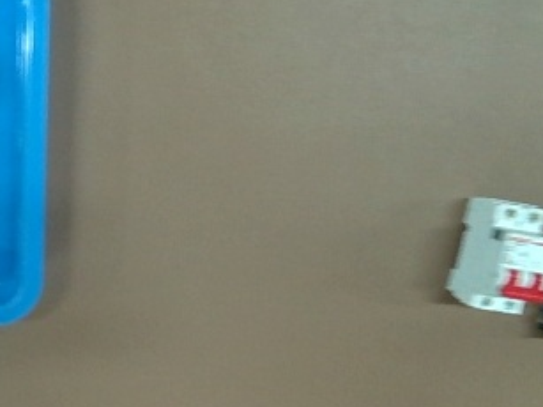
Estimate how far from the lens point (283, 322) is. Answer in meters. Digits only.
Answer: 0.533
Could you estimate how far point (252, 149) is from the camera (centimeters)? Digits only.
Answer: 50.9
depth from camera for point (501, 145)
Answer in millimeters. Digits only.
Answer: 533
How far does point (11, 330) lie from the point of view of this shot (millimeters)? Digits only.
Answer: 506
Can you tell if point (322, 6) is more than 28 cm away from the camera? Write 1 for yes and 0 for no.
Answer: 1
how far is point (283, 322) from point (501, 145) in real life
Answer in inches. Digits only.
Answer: 8.1
